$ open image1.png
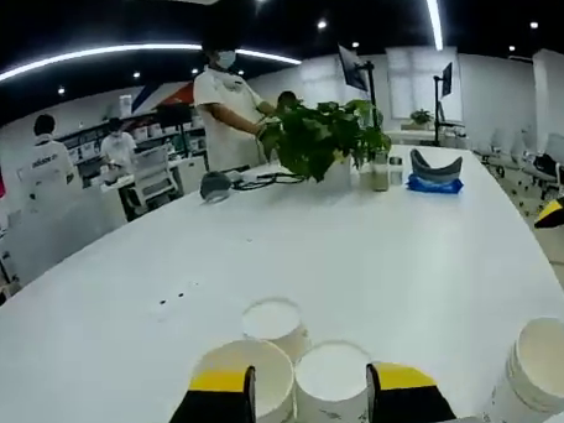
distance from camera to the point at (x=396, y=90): 491.1 centimeters.
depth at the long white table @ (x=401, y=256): 40.7 centimeters.
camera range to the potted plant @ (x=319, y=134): 66.0 centimeters.
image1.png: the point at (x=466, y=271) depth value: 32.8 centimeters.
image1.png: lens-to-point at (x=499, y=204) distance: 55.5 centimeters.
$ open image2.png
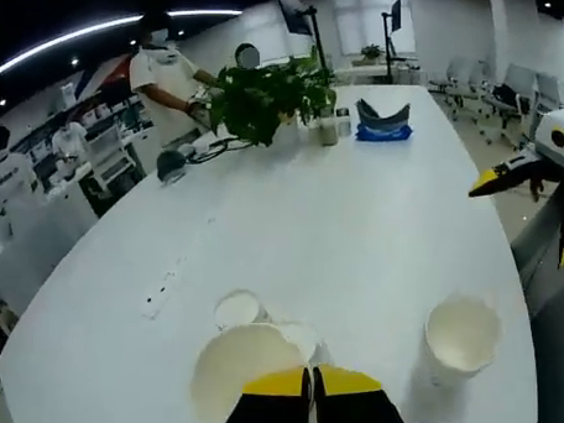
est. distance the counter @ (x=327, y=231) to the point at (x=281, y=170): 31.4 centimeters.
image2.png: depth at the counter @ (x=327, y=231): 46.3 centimeters.
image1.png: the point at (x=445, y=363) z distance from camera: 19.7 centimeters.
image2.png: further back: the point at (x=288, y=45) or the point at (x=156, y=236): The point at (x=288, y=45).
